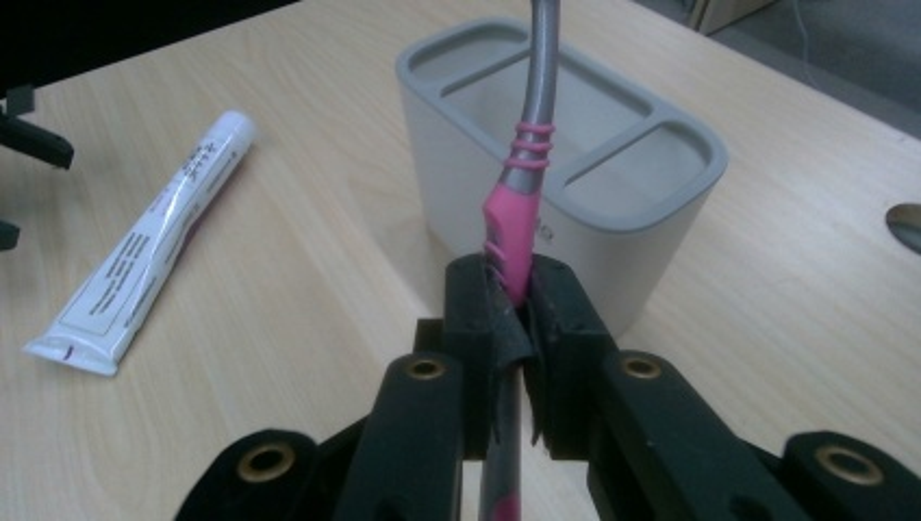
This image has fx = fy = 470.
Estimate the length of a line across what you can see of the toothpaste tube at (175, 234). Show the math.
Real size ≈ 17.3 cm
Opposite edges: (67, 363), (246, 151)
Size in pixels = √((246 − 67)² + (363 − 151)²) = 277 px
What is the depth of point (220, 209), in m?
0.33
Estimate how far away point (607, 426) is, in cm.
7.0
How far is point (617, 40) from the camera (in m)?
0.44
